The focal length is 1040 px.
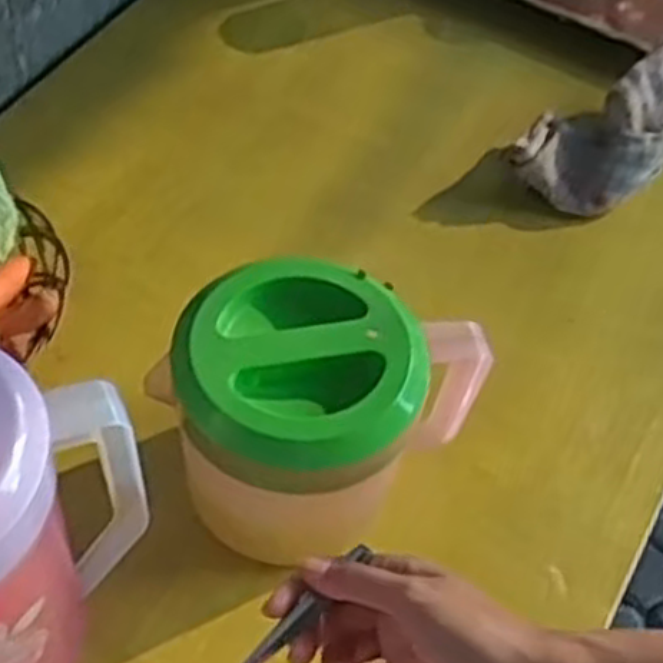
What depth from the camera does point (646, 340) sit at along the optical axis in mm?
773

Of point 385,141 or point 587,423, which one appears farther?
point 385,141

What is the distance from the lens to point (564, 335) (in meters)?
0.77

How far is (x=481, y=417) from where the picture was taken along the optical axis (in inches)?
28.09

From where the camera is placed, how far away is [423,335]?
57.9cm

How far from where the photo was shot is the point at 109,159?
2.634 feet

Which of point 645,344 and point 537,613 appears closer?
point 537,613

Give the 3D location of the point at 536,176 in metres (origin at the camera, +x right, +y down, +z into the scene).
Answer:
(0.160, -0.120, 0.822)

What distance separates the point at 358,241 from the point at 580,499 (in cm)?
26.8

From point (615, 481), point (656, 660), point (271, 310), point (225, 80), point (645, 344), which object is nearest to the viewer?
point (656, 660)

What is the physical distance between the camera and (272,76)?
2.946 ft

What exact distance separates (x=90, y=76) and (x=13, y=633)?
500mm

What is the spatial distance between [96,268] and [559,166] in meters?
0.36

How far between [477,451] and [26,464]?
13.42 inches

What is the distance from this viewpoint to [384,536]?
647 millimetres

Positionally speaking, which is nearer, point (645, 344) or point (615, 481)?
point (615, 481)

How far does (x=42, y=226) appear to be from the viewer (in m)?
0.73

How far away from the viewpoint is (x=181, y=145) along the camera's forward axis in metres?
0.83

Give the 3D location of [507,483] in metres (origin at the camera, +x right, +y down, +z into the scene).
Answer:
(0.116, 0.100, 0.687)

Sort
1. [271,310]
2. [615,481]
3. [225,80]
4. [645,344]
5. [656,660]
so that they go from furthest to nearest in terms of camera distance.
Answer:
[225,80], [645,344], [615,481], [271,310], [656,660]

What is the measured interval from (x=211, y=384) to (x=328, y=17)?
1.755ft

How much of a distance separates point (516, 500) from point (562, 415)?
3.15 inches

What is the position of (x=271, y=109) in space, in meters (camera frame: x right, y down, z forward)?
(-0.051, -0.185, 0.877)
